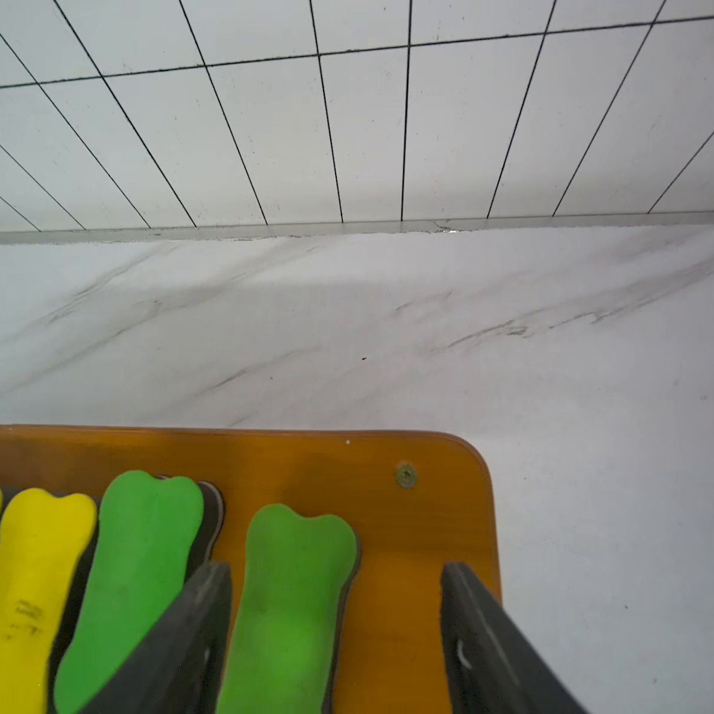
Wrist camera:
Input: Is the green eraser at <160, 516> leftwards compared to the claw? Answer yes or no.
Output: yes
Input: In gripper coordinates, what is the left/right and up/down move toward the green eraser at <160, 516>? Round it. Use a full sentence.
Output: Aligning the claw with the green eraser at <160, 516> in the gripper frame takes 6 centimeters left and 2 centimeters down.
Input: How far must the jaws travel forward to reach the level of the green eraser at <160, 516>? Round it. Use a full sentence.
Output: Along the gripper's pointing direction, the green eraser at <160, 516> lies ahead of the fingertips by 4 centimeters.
